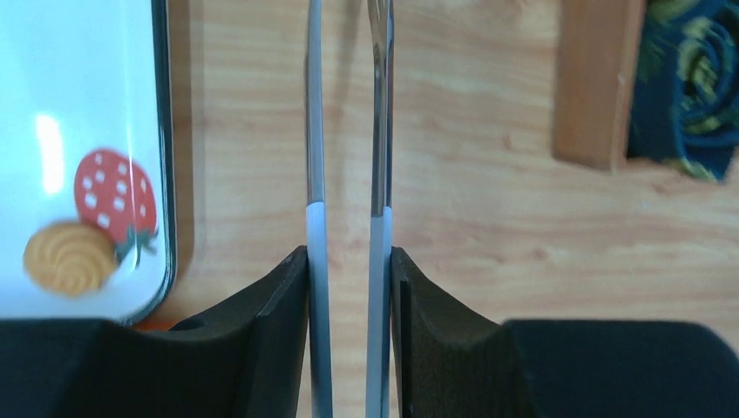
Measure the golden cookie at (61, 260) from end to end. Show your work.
Actual span ~ 4.6 cm
Edge pixels: (24, 267), (113, 251)
Span in the image = sqrt((113 - 24)**2 + (267 - 251)**2) = 90 px
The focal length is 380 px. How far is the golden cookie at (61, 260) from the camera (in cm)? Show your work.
Depth = focal length * actual span / span in the image = 380 * 4.6 / 90 = 19.4 cm
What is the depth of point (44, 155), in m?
0.19
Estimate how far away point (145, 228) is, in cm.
20.2
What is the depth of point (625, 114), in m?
0.18
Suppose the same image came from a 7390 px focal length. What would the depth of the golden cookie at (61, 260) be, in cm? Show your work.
Depth = focal length * actual span / span in the image = 7390 * 4.6 / 90 = 377.7 cm
